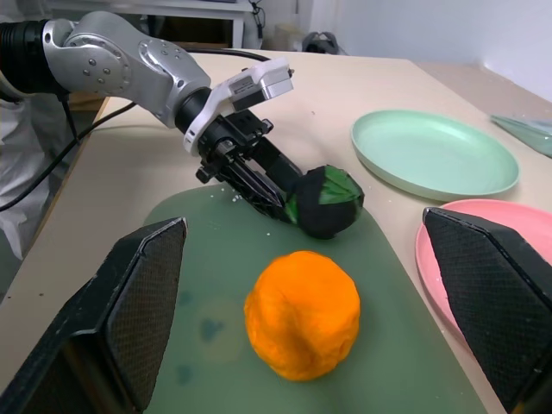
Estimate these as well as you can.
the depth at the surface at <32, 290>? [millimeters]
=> 238 mm
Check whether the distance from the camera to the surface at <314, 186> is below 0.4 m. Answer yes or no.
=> yes
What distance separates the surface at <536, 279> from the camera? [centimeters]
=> 6.2 cm
